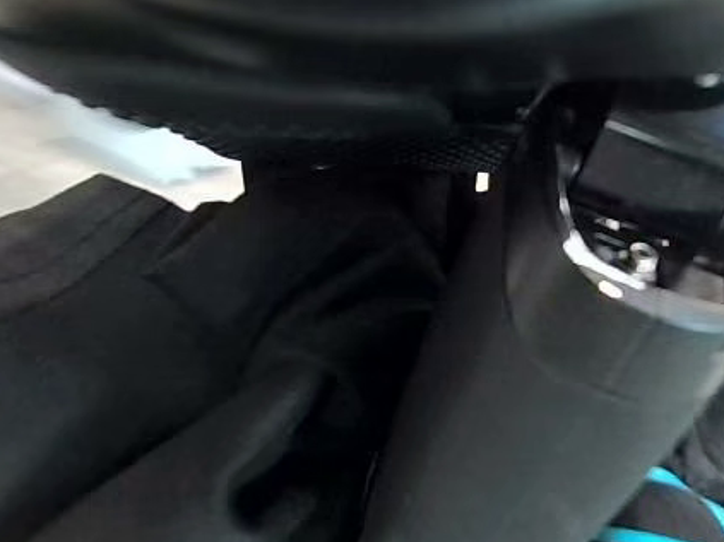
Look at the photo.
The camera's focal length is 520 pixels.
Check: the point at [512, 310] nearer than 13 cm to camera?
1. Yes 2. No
1

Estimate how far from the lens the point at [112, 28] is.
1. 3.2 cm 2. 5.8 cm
2

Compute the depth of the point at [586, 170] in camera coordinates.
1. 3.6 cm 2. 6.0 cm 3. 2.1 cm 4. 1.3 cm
2

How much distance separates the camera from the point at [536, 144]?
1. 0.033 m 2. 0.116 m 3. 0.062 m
3

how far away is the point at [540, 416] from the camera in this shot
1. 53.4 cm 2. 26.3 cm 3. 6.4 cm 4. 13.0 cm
3

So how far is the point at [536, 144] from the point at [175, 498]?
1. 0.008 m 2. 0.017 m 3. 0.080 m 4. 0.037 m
3

